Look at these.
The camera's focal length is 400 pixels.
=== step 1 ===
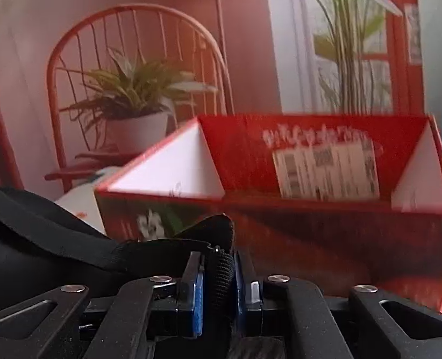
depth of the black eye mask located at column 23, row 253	214 mm
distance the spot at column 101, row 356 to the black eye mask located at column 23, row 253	179 mm
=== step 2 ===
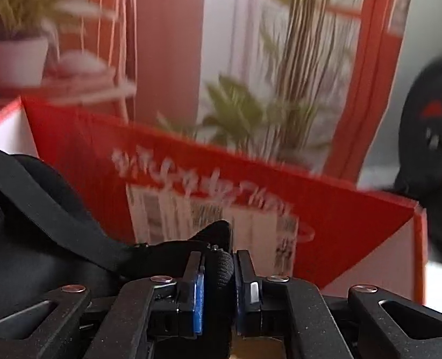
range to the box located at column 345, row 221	247 mm
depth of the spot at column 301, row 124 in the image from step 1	488 mm
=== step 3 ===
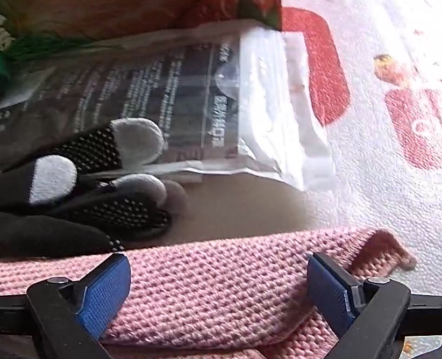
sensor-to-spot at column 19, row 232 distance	184 mm
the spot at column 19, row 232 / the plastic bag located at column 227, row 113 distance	128 mm
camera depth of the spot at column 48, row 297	84 mm
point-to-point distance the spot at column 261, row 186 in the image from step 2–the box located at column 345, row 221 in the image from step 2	58 mm
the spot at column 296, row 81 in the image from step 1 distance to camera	894 mm
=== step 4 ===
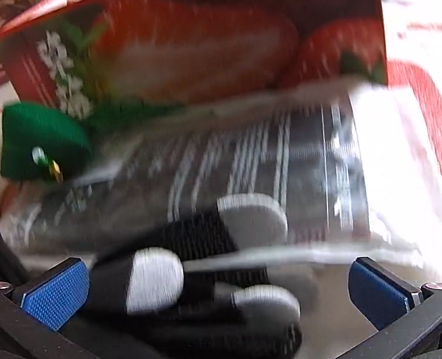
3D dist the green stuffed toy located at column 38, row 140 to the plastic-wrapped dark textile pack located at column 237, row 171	131 mm
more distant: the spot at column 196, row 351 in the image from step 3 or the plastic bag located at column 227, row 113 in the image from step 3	the plastic bag located at column 227, row 113 in the image from step 3
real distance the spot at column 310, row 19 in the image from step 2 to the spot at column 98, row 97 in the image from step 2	397 mm
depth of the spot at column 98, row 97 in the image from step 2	687 mm
